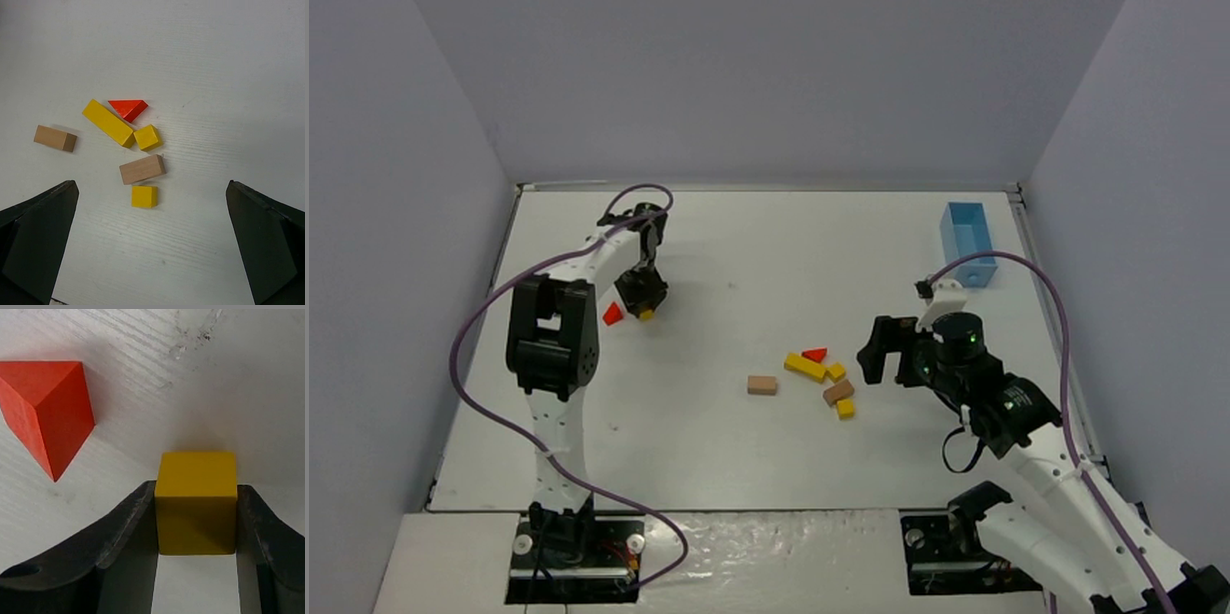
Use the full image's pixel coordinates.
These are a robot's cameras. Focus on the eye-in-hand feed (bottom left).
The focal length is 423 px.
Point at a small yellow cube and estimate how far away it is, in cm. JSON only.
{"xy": [196, 502], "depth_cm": 12.7}
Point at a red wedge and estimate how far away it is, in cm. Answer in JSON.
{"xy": [41, 414], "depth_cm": 11.4}
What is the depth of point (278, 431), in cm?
14.4
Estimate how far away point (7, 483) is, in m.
0.169
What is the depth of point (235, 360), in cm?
13.3
